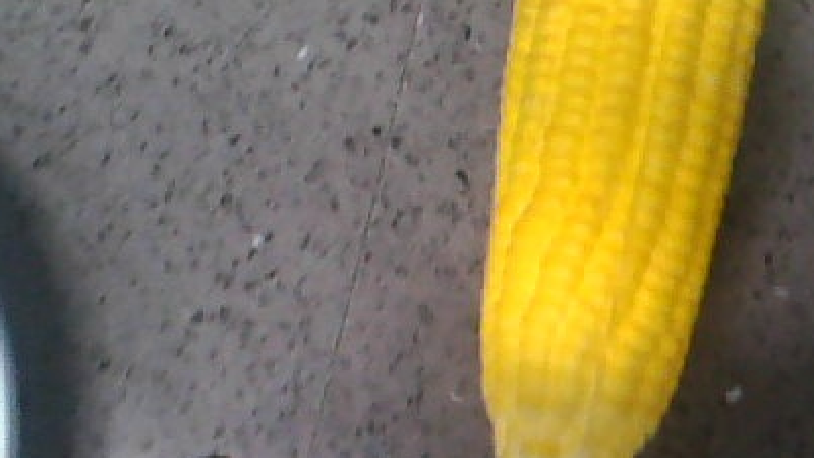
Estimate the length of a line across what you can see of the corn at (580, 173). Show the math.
Actual span ≈ 4.4 cm
Edge pixels: (498, 159), (723, 198)
Span in the image = sqrt((723 - 498)^2 + (198 - 159)^2) = 228 px
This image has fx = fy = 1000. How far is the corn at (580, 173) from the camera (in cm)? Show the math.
Depth = focal length * actual span / span in the image = 1000 * 4.4 / 228 = 19.3 cm
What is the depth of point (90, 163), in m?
0.23
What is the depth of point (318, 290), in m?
0.23
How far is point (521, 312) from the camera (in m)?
0.19
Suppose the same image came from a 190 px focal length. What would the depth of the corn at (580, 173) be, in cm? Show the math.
Depth = focal length * actual span / span in the image = 190 * 4.4 / 228 = 3.7 cm
